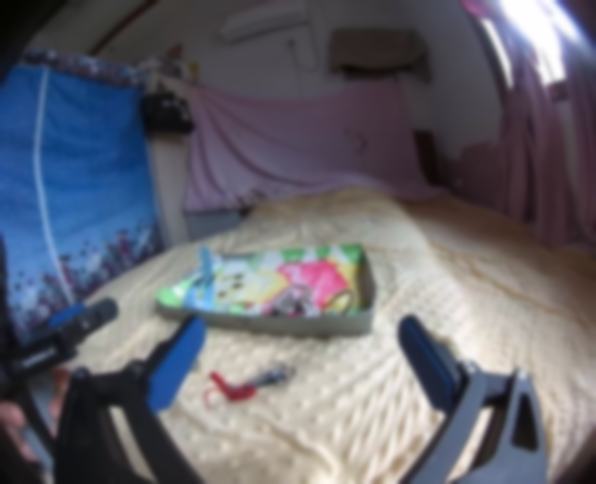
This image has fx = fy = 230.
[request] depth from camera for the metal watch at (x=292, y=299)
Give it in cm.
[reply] Approximately 31 centimetres.
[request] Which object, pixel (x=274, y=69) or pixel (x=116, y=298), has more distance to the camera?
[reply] Farther: pixel (x=274, y=69)
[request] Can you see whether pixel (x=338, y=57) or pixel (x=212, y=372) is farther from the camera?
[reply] Probably pixel (x=338, y=57).
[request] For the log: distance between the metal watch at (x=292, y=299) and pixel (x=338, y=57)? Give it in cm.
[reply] I get 183 centimetres.
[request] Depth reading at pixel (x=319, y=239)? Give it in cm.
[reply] 69 centimetres from the camera.
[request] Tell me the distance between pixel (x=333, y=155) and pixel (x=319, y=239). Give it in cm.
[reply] That's roughly 109 centimetres.
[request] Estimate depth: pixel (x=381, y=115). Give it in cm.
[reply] Around 142 centimetres.
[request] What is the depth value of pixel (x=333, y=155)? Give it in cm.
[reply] It's 154 centimetres away.
